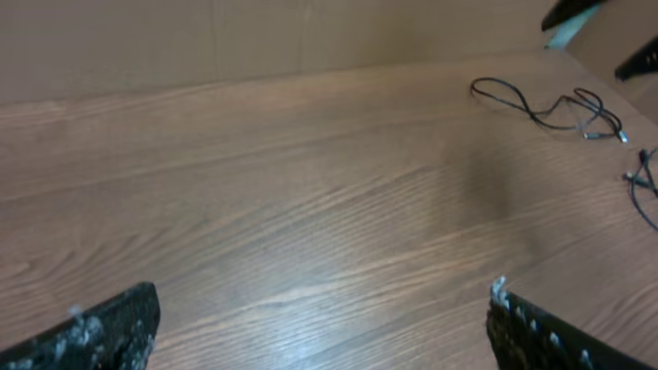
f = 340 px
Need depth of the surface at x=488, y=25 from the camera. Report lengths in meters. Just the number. 0.71
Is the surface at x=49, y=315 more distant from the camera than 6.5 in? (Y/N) Y.
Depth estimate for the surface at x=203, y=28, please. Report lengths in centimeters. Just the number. 49
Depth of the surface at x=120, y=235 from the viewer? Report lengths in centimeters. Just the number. 39
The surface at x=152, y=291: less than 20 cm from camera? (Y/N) Y.
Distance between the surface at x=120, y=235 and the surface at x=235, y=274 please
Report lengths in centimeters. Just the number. 14
